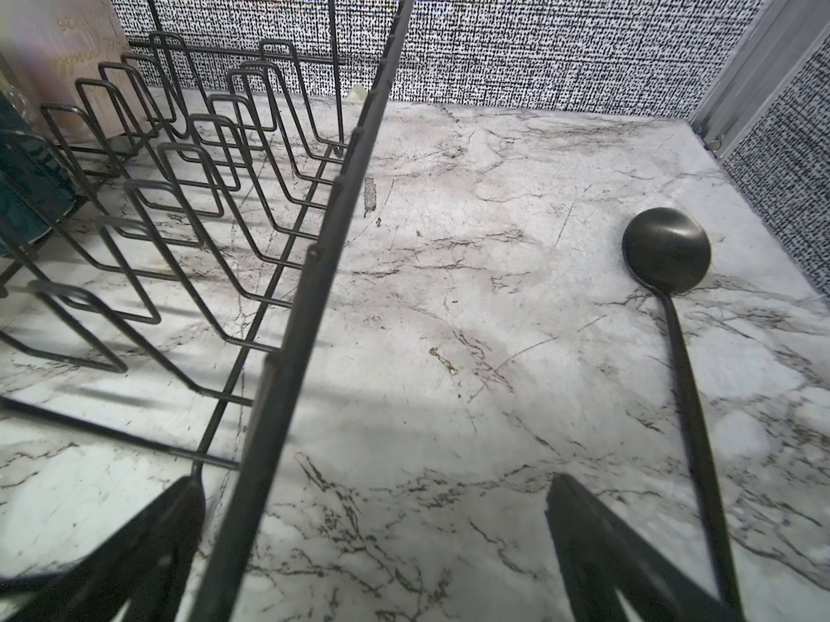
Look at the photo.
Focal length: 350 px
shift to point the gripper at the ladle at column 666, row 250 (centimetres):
right: 17.4; up: 2.0
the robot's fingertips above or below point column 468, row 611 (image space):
above
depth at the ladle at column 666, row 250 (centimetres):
20.9
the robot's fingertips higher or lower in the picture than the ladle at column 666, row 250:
lower
